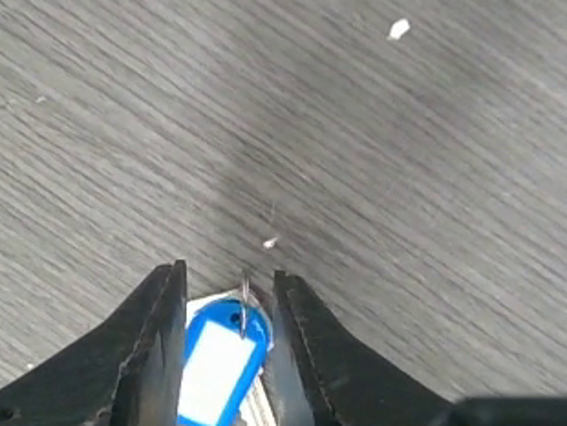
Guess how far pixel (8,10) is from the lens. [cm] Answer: 17.7
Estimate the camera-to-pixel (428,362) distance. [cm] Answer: 19.3
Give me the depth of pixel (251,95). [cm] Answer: 17.9
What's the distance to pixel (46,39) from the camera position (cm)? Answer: 17.8
